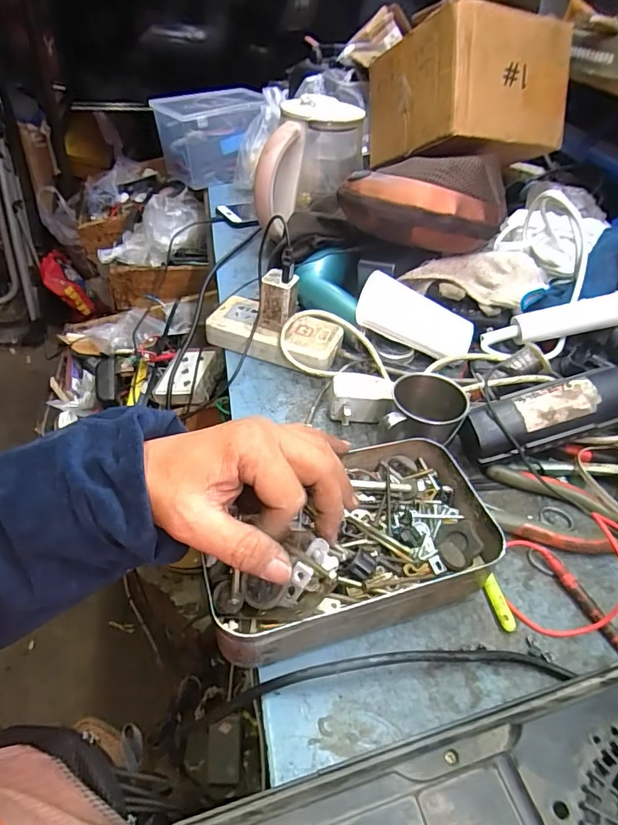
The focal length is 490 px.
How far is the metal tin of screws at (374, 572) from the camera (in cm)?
35.8
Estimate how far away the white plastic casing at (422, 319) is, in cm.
56.5
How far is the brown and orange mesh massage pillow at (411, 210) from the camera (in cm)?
56.9
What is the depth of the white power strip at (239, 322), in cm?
57.1
